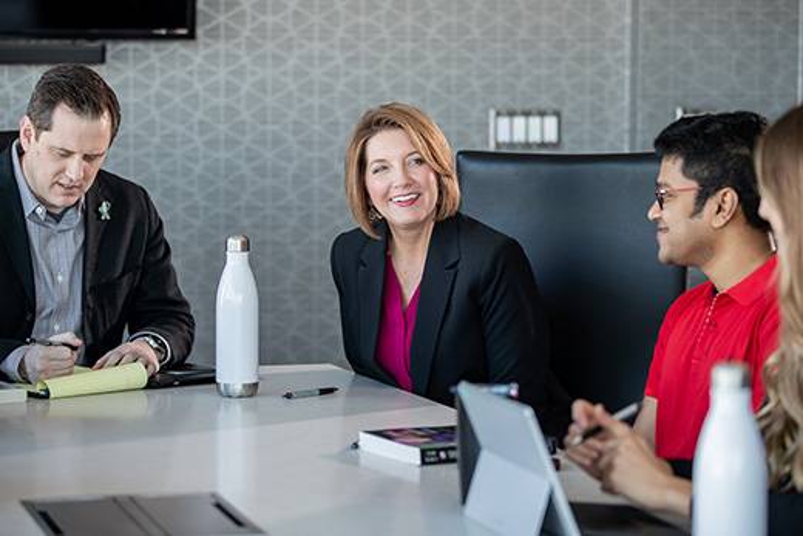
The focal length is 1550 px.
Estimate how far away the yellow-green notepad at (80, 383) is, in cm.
271.9
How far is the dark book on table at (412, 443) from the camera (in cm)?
220.9
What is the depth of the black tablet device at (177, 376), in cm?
284.8
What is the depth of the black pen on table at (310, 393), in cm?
270.9
